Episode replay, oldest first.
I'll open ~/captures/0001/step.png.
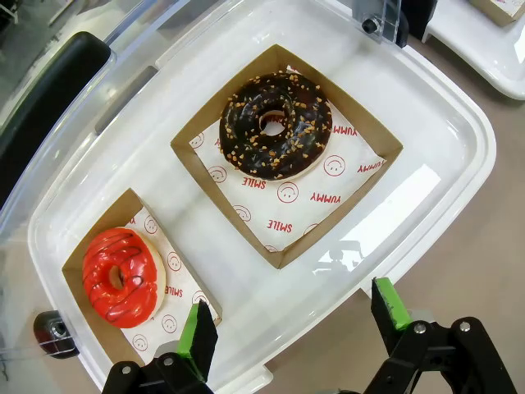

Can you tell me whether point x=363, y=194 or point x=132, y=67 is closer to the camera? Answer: point x=363, y=194
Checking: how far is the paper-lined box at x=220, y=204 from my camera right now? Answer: 23.8 centimeters
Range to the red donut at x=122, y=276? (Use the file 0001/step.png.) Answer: 25.2 centimeters
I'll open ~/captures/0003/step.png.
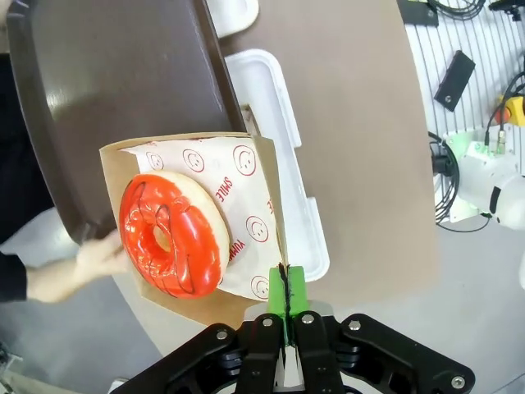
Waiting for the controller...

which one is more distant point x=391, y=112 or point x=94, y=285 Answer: point x=94, y=285
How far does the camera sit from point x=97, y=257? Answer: 34.8 centimeters
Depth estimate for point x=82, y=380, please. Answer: 255.4 centimeters
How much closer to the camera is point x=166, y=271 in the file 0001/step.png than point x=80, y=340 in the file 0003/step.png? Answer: 197.0 centimeters
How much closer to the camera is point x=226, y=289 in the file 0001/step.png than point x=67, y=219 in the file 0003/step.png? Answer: 12.6 centimeters
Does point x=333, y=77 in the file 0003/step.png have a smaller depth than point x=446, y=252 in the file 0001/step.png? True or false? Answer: false
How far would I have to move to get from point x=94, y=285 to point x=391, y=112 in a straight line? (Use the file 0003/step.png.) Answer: 219.8 centimeters
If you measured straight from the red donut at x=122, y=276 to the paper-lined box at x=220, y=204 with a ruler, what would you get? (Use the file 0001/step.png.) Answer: 12.1 centimeters
